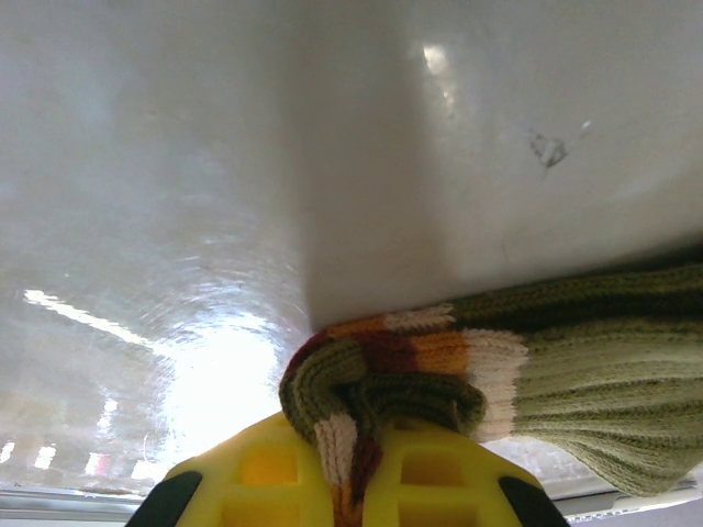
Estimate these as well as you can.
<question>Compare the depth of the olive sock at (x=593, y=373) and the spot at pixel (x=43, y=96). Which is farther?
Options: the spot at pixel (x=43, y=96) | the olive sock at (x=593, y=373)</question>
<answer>the olive sock at (x=593, y=373)</answer>
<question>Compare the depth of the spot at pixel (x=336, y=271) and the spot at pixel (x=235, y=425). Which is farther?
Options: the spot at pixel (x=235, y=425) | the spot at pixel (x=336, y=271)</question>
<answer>the spot at pixel (x=235, y=425)</answer>
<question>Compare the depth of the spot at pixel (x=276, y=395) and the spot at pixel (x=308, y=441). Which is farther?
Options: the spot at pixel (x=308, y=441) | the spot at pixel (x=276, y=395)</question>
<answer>the spot at pixel (x=276, y=395)</answer>
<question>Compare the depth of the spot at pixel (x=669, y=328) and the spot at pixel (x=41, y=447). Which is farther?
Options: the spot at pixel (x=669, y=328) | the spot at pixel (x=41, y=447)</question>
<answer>the spot at pixel (x=41, y=447)</answer>
